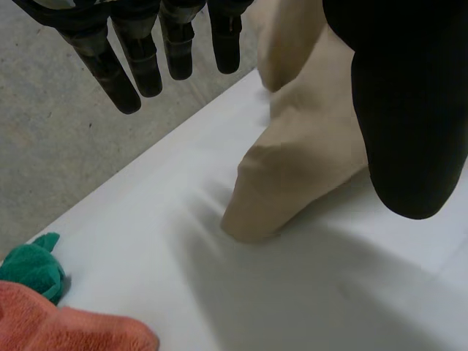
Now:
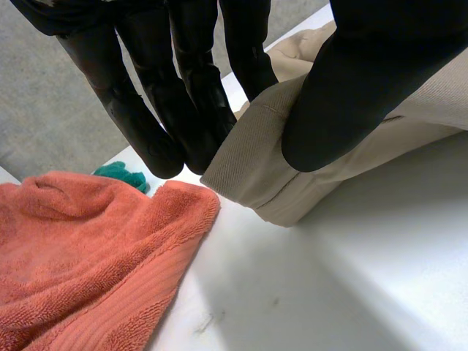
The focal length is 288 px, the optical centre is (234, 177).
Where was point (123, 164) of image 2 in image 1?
[56, 236]
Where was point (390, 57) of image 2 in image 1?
on the gripper
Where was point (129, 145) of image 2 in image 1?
[72, 207]
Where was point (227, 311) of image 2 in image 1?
out of view
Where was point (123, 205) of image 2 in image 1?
[11, 332]
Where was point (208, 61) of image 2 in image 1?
moved
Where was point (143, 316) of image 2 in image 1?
out of view
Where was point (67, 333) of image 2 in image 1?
out of view
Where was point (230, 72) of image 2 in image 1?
[196, 112]
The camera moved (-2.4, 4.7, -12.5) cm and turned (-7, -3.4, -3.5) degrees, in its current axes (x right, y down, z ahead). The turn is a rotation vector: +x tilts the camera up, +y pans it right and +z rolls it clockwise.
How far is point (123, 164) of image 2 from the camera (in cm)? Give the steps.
Match in image 1: (56, 236)
Lens distortion: small
With the camera's turn undone = (56, 236) rotated by (7, 3.4, 3.5) degrees = (79, 189)
Disparity in x = 79 − 123 = -44 px
Pixels from centre = 79 − 234 = -155 px
Depth = (focal length × move right − pixels from centre × move ahead) ÷ disparity = (288 × (-2.4) − (-155) × (-12.5)) ÷ (-44) = (-691.2 − 1937.5) ÷ (-44) = -2628.7 ÷ (-44) = 59.7 cm
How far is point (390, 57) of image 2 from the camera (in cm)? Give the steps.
Match in image 1: it moves with the camera, so can't triangulate
Depth by eye ≈ 6.2 cm
